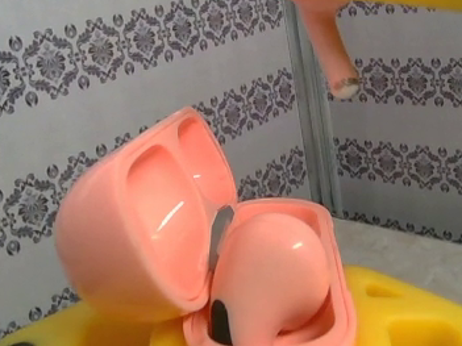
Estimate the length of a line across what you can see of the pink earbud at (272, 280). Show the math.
True span ≈ 1.4 cm
Edges: (213, 280), (329, 280)
Span in pixels = 329 - 213 = 116 px
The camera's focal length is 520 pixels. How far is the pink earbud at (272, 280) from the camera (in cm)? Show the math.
Distance from the camera = focal length · true span / span in pixels = 520 · 1.4 / 116 = 6.3 cm
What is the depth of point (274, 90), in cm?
79.7
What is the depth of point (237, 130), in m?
0.738
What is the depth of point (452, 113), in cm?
71.3
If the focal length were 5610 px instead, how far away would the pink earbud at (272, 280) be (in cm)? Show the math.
Distance from the camera = focal length · true span / span in pixels = 5610 · 1.4 / 116 = 67.7 cm
